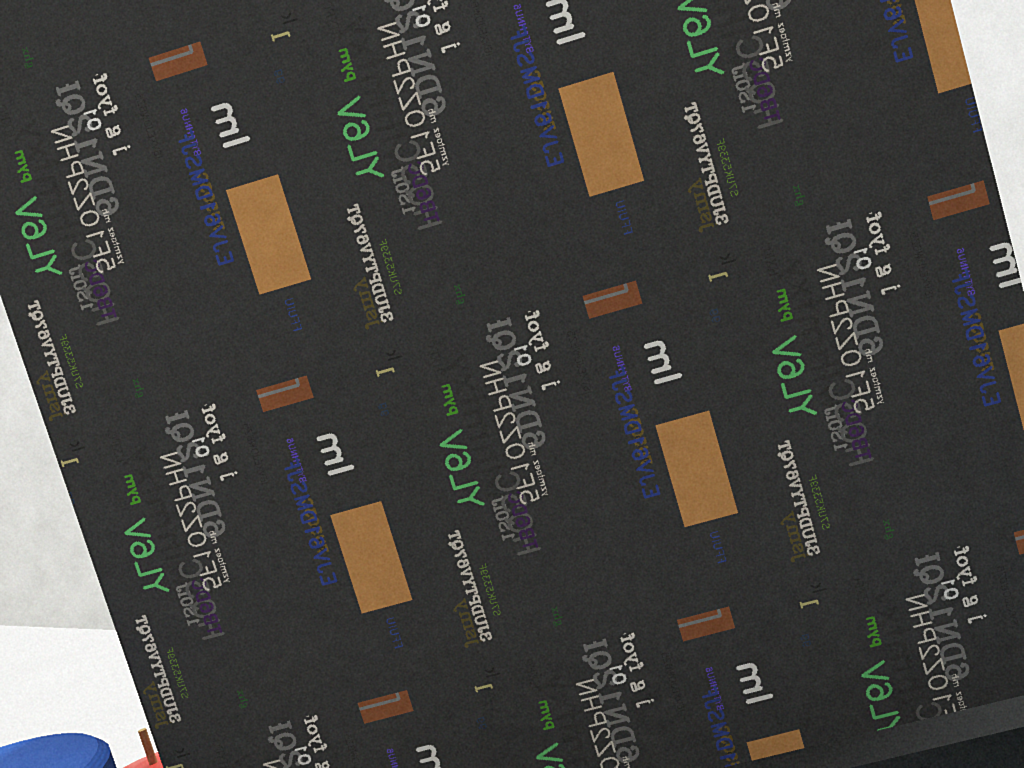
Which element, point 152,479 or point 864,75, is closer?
point 864,75

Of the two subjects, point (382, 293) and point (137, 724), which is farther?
point (137, 724)

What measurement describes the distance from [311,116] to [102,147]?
0.139ft

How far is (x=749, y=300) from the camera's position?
0.964 feet

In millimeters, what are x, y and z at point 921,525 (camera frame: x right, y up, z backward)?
(81, -28, -298)

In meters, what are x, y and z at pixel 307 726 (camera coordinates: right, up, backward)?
(-0.043, -0.071, -0.315)

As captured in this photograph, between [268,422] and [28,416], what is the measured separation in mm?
3003

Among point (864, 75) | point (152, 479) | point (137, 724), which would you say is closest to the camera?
point (864, 75)

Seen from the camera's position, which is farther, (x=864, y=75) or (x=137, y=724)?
(x=137, y=724)

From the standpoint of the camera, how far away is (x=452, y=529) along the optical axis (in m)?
0.31

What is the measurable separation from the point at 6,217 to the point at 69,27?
0.04 meters

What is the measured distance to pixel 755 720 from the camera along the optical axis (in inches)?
12.10

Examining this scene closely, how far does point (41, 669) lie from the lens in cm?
91.3

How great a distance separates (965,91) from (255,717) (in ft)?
0.62

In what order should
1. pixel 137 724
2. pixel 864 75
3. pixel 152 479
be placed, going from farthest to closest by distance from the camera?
pixel 137 724
pixel 152 479
pixel 864 75

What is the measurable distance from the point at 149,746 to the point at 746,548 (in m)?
0.20

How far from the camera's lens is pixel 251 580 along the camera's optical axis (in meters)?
0.31

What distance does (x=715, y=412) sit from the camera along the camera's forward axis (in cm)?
29.8

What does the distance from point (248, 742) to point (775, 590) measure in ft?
0.37

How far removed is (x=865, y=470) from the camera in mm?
297

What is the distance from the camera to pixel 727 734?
30.8 cm

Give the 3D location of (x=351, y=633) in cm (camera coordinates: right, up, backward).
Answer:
(-3.3, -5.1, -31.1)

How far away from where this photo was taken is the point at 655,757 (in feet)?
1.02
